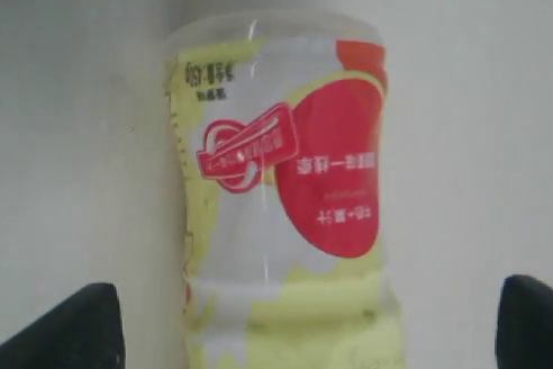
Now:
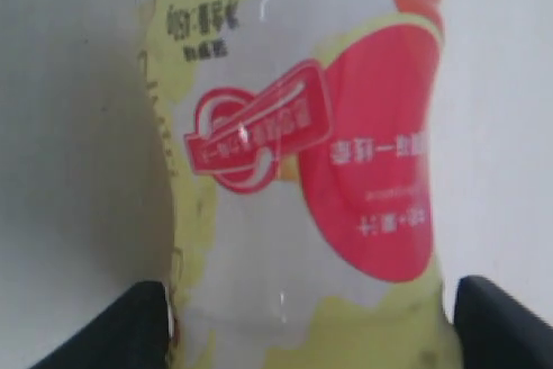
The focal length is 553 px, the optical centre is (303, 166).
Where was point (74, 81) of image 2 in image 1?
[117, 116]
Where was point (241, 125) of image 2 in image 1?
[235, 145]
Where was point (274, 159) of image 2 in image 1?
[259, 169]
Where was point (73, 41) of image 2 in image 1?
[117, 86]
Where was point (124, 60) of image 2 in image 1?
[153, 100]
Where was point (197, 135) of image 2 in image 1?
[205, 152]
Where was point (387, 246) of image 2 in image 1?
[337, 232]
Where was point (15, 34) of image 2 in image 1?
[76, 82]
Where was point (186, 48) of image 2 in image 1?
[198, 93]
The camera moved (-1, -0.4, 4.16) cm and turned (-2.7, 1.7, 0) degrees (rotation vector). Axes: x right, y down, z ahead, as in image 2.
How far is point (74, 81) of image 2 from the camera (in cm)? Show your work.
Match in image 1: (117, 116)
Lens distortion: small
With the camera's turn undone = (117, 116) rotated by (2.7, -1.7, 0) degrees = (97, 89)
Parallax in x = 97 - 74 = 23 px
Pixels from centre = 97 - 303 = -206 px
Depth = (focal length * move right - pixels from centre * move ahead) / parallax = (553 * (-1) - (-206) * 4.16) / 23 = (-553 - (-856.96)) / 23 = 303.96 / 23 = 13.2 cm
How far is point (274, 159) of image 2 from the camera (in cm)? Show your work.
Match in image 1: (259, 169)
Lens distortion: small
With the camera's turn undone = (259, 169) rotated by (2.7, -1.7, 0) degrees = (242, 143)
Parallax in x = 242 - 274 = -32 px
Pixels from centre = 242 - 303 = -61 px
Depth = (focal length * move right - pixels from centre * move ahead) / parallax = (553 * (-1) - (-61) * 4.16) / (-32) = (-553 - (-253.76)) / (-32) = -299.24 / (-32) = 9.4 cm
